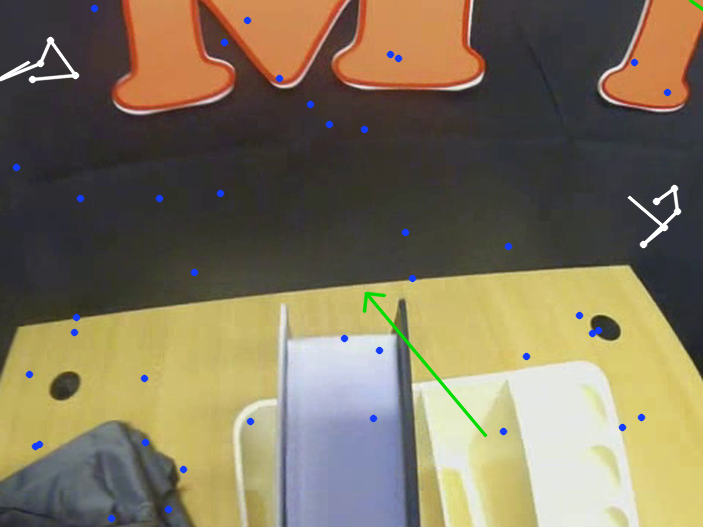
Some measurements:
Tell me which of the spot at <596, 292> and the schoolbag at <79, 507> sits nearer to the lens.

The schoolbag at <79, 507>.

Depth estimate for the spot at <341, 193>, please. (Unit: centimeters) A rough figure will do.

Approx. 56 cm.

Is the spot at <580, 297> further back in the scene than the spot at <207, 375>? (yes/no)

Yes.

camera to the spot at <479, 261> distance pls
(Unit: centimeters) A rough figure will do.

Approx. 70 cm.

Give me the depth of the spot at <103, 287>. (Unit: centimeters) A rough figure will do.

Approx. 62 cm.

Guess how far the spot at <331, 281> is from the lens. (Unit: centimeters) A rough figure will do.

Approx. 70 cm.

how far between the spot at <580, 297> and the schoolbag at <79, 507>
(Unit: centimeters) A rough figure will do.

Approx. 79 cm.

